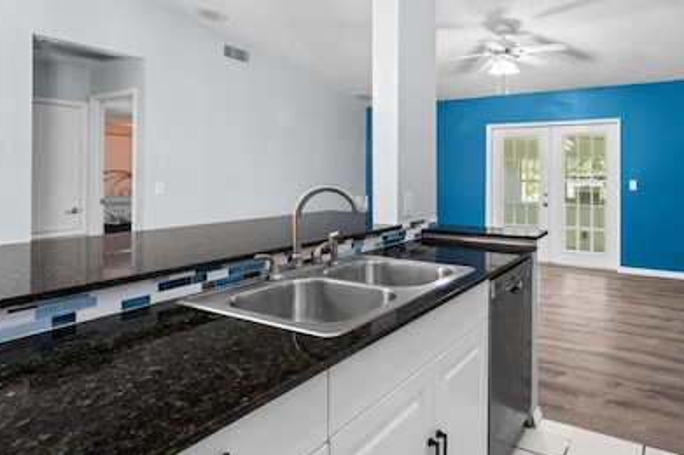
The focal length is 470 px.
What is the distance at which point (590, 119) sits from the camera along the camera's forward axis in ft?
16.8

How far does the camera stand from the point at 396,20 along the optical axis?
6.58ft

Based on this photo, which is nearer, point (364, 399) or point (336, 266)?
point (364, 399)

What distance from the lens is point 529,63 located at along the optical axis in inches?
180

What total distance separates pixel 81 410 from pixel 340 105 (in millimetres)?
6112

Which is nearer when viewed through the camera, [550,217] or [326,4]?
[326,4]

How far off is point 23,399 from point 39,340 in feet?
1.02

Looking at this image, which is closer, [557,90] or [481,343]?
[481,343]

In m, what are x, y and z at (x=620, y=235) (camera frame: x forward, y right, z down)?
(5.06, 3.28, 0.10)

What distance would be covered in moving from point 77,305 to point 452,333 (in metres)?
0.98

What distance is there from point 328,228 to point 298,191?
13.4 ft

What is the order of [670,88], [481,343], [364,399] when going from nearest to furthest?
1. [364,399]
2. [481,343]
3. [670,88]

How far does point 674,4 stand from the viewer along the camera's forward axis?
9.55ft

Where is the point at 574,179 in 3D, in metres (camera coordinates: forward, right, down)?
(5.43, 2.93, -0.60)

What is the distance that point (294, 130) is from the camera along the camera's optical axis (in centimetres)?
595

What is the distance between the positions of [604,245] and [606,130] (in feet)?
4.59

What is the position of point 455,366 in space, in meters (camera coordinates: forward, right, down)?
(1.48, 0.37, 0.43)

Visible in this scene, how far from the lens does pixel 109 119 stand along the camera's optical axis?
838cm

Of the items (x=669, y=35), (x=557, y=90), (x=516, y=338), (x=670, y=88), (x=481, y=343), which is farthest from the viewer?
(x=557, y=90)

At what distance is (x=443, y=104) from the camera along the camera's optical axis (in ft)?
21.0

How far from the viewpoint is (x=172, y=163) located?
4804 mm

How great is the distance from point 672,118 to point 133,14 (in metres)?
5.58

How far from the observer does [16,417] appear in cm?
81
